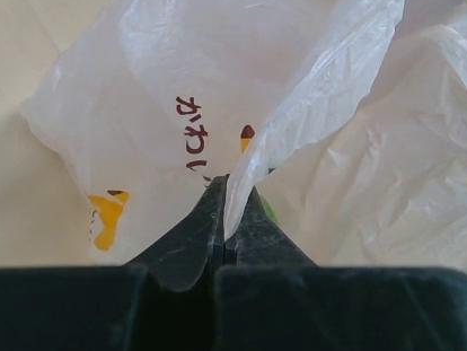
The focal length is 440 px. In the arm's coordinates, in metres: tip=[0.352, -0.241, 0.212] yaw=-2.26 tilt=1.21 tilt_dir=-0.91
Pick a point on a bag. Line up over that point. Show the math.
Bag: pixel (396, 120)
Spot straight below the gripper: (105, 219)
Error right in the picture ≈ 0.110 m
Error up in the picture ≈ 0.045 m
Picture right, in the arm's axes = (cos(yaw), sin(yaw)) = (cos(-2.26), sin(-2.26)) = (-0.636, -0.772)
Picture up, in the arm's axes = (-sin(yaw), cos(yaw)) = (0.772, -0.636)
Move = error right · picture right + error up · picture up = 0.110 · (-0.636, -0.772) + 0.045 · (0.772, -0.636) = (-0.035, -0.114) m
New position = tip + move = (0.352, -0.241) + (-0.035, -0.114) = (0.317, -0.355) m
Length of the move = √((-0.035)² + (-0.114)²) = 0.119 m
Lined up to begin with (within 0.02 m)? 0.119 ≥ 0.02, so no
